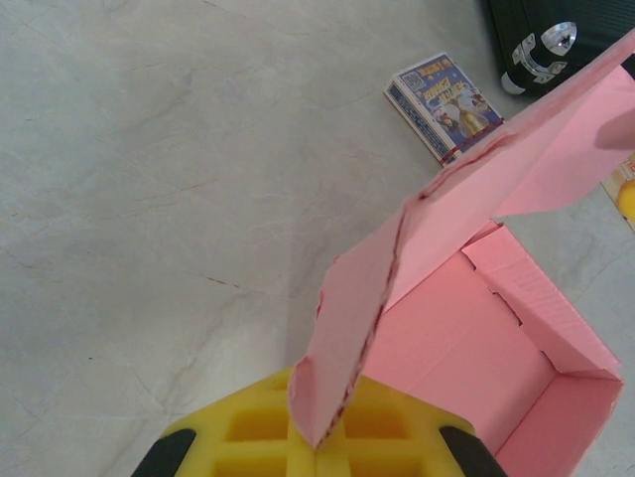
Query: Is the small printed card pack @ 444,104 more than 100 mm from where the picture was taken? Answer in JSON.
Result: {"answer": true}
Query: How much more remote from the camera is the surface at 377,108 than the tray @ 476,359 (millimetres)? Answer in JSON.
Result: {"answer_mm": 54}
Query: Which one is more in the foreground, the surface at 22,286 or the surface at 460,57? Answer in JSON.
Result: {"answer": "surface at 22,286"}
